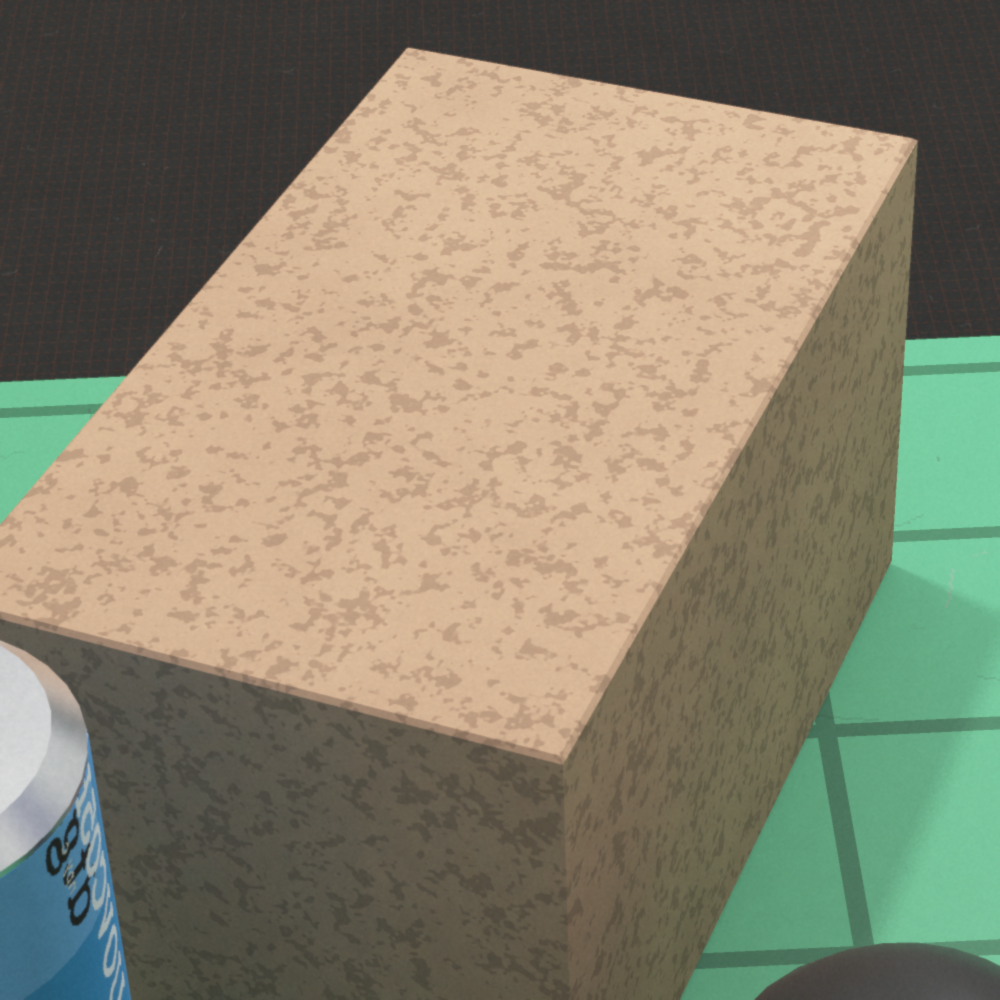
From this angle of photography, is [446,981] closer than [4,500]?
Yes

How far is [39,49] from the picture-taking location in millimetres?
2143

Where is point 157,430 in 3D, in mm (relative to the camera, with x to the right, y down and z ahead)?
(-55, -11, 477)

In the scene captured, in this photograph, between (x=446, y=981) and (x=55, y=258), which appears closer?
(x=446, y=981)

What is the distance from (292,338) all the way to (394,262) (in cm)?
2.7

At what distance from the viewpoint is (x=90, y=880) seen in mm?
377

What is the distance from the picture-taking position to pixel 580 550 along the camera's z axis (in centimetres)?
44.9

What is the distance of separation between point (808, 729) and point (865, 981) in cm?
13.7

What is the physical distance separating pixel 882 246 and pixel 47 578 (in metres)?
0.169

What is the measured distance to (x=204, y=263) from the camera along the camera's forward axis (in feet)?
6.294

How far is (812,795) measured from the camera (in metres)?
0.549

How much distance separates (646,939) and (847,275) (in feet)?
0.390

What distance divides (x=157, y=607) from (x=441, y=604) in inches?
1.66

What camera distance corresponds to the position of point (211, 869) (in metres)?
0.459

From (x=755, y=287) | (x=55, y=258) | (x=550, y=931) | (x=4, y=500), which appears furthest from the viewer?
(x=55, y=258)

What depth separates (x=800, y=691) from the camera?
0.547 m

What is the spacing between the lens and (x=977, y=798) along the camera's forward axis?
54.7cm

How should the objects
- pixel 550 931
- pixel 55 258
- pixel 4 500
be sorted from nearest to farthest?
pixel 550 931 < pixel 4 500 < pixel 55 258

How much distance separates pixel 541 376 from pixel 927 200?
149.9cm

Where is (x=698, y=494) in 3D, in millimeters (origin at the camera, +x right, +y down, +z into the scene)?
(31, -1, 459)

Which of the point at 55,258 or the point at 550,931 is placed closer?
the point at 550,931

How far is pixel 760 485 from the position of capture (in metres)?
0.485

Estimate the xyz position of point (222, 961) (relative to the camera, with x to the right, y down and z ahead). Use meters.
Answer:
(-0.044, 0.073, 0.471)
